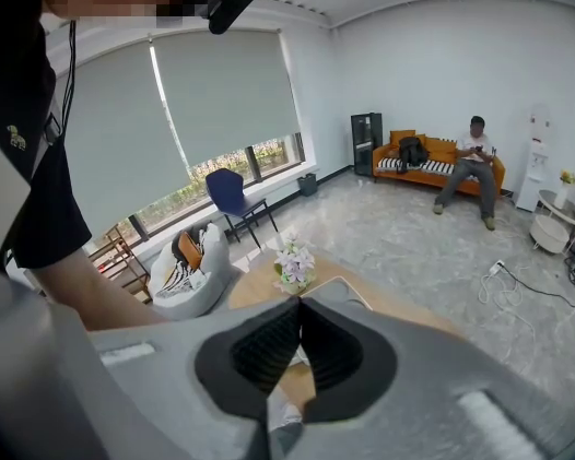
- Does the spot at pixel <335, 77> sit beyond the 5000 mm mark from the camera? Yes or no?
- No.
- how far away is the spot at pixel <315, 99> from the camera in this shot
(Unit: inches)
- It's 85.6 in away.
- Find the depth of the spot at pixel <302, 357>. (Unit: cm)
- 48.3 cm, roughly.
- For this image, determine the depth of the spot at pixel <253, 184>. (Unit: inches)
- The spot at pixel <253, 184> sits about 94.7 in away.
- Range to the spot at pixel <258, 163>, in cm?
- The spot at pixel <258, 163> sits about 242.9 cm away.
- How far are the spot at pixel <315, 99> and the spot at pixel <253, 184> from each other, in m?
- Close to 1.709 m.
